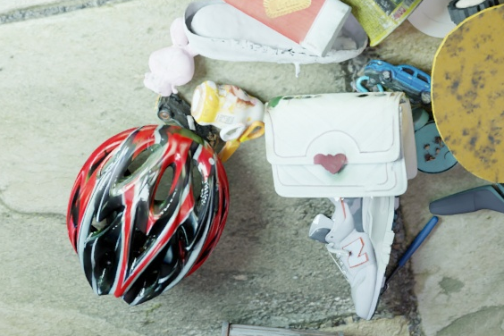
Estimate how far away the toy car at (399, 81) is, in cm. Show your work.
Edges: (364, 65), (430, 95)
Actual span parallel to the image plane ~ 10.2 cm
Span in pixels = sqrt((430 - 364)**2 + (95 - 65)**2) = 72 px
Focal length ~ 820 px
Depth = focal length * actual span / span in pixels = 820 * 10.2 / 72 = 116.2 cm
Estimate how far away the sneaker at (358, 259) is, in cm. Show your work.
Edges: (365, 196), (365, 319)
Actual span parallel to the image plane ~ 18.8 cm
Span in pixels = 319 - 196 = 123 px
Depth = focal length * actual span / span in pixels = 820 * 18.8 / 123 = 125.3 cm
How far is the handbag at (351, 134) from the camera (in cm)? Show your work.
Edges: (265, 145), (415, 145)
Actual span parallel to the image plane ~ 20.9 cm
Span in pixels = 415 - 265 = 150 px
Depth = focal length * actual span / span in pixels = 820 * 20.9 / 150 = 114.3 cm
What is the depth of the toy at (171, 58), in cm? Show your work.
Edges: (185, 25), (144, 85)
Actual span parallel to the image plane ~ 10.0 cm
Span in pixels = sqrt((185 - 144)**2 + (85 - 25)**2) = 73 px
Depth = focal length * actual span / span in pixels = 820 * 10.0 / 73 = 112.3 cm
